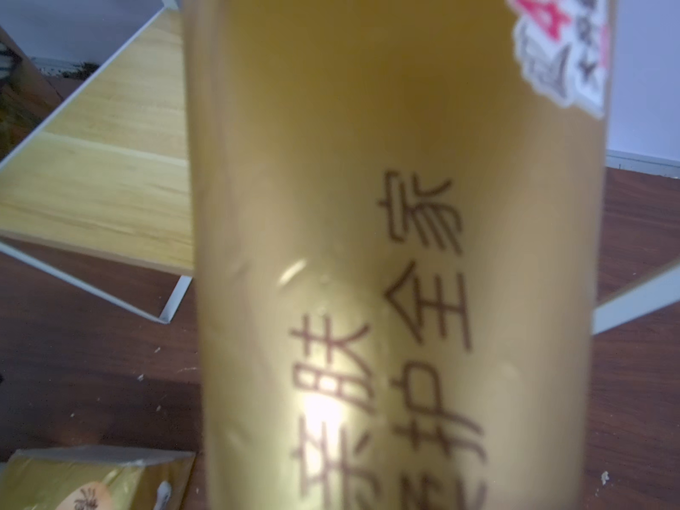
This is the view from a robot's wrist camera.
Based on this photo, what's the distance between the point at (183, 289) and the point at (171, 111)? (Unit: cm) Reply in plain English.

Measured point to point, the point at (183, 289) and the point at (171, 111) are 18.9 centimetres apart.

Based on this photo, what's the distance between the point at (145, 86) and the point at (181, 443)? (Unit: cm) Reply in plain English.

Measured point to point, the point at (145, 86) and the point at (181, 443) are 26.4 centimetres apart.

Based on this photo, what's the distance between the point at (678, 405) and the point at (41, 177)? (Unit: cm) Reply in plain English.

Measured point to point, the point at (678, 405) and the point at (41, 177) are 52.6 centimetres apart.

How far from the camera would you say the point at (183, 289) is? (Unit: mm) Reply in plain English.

In camera coordinates, the point at (183, 289) has a depth of 331 millimetres.

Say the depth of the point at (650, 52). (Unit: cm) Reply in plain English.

The point at (650, 52) has a depth from the camera of 28.6 centimetres.

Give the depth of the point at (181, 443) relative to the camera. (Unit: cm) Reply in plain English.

The distance from the camera to the point at (181, 443) is 26.4 centimetres.

